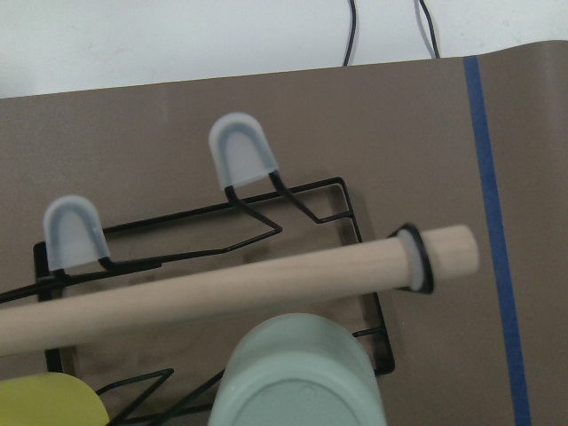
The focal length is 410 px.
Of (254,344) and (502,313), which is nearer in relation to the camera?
(254,344)

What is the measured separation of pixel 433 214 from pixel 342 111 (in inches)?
3.93

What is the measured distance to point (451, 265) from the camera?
0.358 feet

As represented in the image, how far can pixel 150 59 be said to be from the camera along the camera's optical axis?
0.441 metres

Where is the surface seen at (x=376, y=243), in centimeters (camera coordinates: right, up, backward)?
(2.6, -0.8, -11.5)

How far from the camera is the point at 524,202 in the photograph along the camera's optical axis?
283 mm

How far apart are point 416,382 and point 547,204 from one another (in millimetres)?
150

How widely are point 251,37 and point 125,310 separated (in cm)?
38.5

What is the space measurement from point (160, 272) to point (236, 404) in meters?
0.180

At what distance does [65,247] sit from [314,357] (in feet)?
0.303

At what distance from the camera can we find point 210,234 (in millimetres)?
300

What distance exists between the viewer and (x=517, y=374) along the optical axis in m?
0.266

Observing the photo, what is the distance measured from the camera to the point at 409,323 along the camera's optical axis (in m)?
0.278

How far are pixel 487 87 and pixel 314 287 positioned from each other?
0.847ft

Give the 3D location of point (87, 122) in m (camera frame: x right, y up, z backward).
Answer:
(-0.155, 0.072, -0.324)

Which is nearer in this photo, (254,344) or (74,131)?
(254,344)

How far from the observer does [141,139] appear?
0.318m

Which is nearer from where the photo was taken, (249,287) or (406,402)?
(249,287)

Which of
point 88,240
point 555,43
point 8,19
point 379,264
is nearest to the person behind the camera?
point 379,264

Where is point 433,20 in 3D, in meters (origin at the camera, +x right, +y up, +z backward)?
(0.153, 0.199, -0.421)

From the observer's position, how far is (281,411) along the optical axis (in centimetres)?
13.1

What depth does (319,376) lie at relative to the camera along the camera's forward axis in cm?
13.3

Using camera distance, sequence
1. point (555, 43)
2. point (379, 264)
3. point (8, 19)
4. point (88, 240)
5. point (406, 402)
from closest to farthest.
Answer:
point (379, 264) → point (88, 240) → point (406, 402) → point (555, 43) → point (8, 19)
